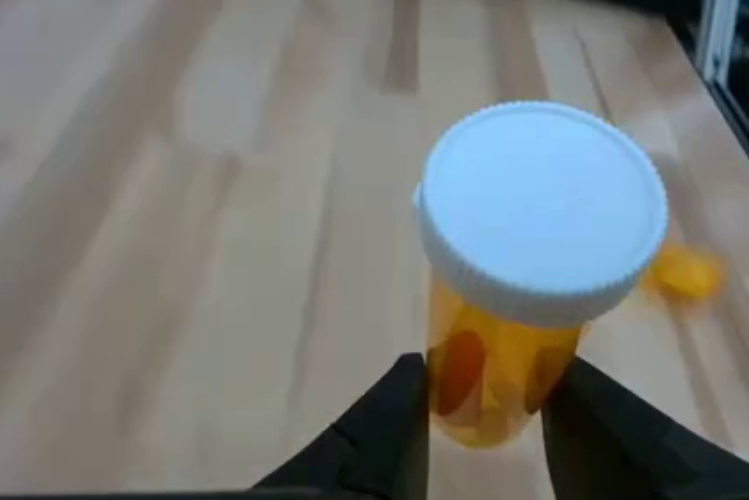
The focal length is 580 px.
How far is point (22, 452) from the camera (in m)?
0.174
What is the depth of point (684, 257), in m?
0.281
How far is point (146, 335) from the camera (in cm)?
20.9
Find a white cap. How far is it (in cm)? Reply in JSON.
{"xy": [538, 196], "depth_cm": 5.9}
